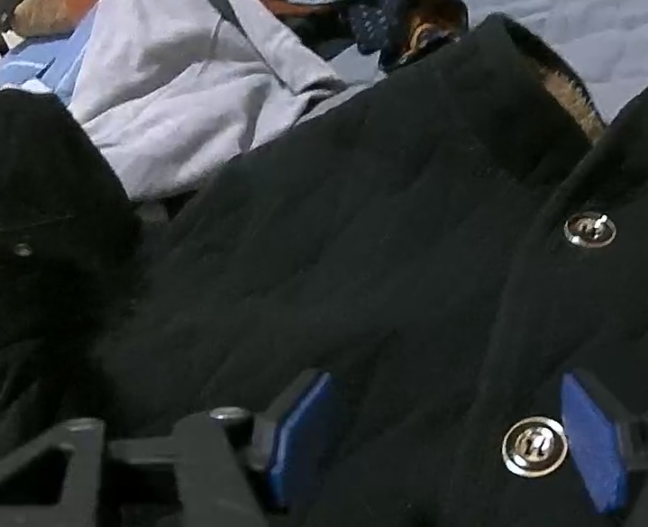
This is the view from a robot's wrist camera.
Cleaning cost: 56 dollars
how much farther is the black jacket near (637, 252) compared to pixel (409, 510)
Answer:
The depth offset of the black jacket near (637, 252) relative to pixel (409, 510) is 0.04 m.
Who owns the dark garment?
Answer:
Can't tell from the photo.
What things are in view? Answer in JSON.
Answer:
["black jacket with metal snap buttons", "gripper with blue pads", "light grey cloth", "blue fabric", "orange-brown fabric", "dark patterned item", "pale quilted bedding"]
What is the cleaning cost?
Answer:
The cleaning cost is 56 dollars.
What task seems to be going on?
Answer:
A gripper seems to be reaching to handle a black jacket, perhaps to pick it up or fold it.
